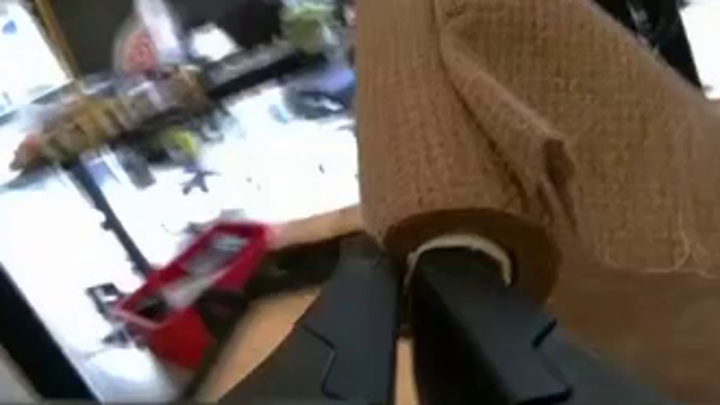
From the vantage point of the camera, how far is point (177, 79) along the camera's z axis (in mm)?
2419

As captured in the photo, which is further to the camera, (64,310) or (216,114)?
(64,310)

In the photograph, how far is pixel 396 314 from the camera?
8.1 centimetres

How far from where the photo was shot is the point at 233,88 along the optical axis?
2.191 metres

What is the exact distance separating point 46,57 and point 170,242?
4.545 ft

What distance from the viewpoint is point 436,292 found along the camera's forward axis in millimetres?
86

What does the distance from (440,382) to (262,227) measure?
2.781m

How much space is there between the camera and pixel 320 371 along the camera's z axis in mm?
66

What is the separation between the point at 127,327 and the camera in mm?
2654

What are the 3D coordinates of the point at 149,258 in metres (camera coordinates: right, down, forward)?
(-1.007, 0.262, 3.318)

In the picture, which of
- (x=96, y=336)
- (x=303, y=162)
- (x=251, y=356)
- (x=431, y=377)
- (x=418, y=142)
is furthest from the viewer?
(x=303, y=162)

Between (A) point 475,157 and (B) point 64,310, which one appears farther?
(B) point 64,310

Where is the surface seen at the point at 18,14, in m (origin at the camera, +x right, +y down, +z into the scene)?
(-1.928, -1.058, 3.793)

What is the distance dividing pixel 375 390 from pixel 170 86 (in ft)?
8.085

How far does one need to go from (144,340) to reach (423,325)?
8.546ft

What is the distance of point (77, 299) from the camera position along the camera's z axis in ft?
11.432

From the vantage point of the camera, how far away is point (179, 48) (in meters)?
3.467

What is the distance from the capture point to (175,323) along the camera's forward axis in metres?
2.437

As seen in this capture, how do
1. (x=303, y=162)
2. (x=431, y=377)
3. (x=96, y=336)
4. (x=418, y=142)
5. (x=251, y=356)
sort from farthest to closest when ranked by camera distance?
(x=303, y=162) > (x=96, y=336) > (x=251, y=356) > (x=418, y=142) > (x=431, y=377)

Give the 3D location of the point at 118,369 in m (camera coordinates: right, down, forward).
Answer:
(-0.937, 0.642, 2.713)

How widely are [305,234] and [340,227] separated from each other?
0.166 ft

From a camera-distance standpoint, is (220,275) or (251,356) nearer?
(251,356)

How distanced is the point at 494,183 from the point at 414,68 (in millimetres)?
30
